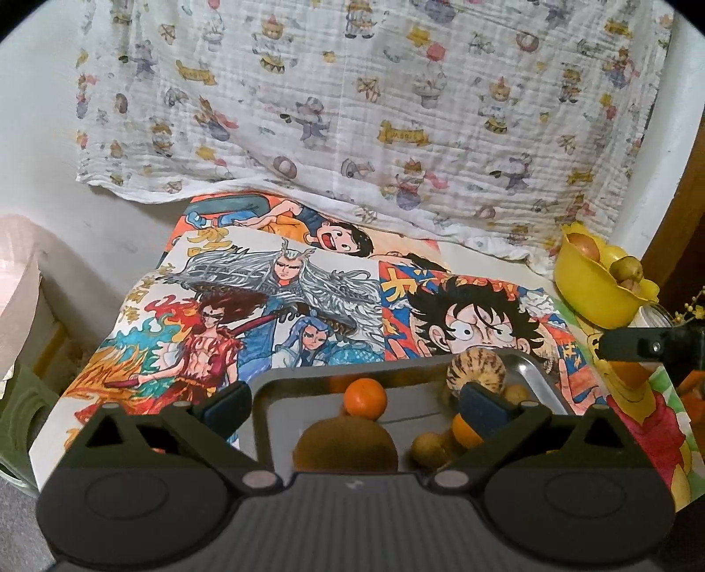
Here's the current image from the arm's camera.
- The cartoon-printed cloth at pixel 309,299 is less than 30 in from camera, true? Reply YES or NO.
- YES.
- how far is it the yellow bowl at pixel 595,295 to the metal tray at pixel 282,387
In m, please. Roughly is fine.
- About 0.44 m.
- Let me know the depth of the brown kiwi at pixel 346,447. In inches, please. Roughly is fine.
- About 7 in.
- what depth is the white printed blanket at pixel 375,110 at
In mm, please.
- About 373 mm.
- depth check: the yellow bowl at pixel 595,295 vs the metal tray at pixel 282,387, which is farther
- The yellow bowl.
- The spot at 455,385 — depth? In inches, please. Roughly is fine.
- About 10 in.
